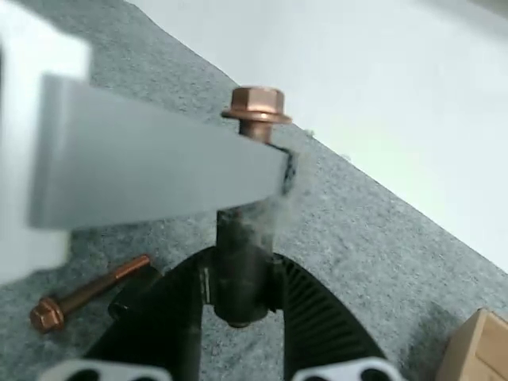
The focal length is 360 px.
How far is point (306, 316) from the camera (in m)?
0.10
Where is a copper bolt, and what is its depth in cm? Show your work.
Position in the image: (258, 106)
Endpoints: (239, 128), (278, 90)
Apparent size = √((278 - 239)² + (128 - 90)²) = 54 px
True size ≈ 1.6 cm
Distance from the camera = focal length × true size / apparent size = 360 × 1.6 / 54 = 10.7 cm
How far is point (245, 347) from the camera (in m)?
0.22
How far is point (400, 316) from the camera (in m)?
0.29
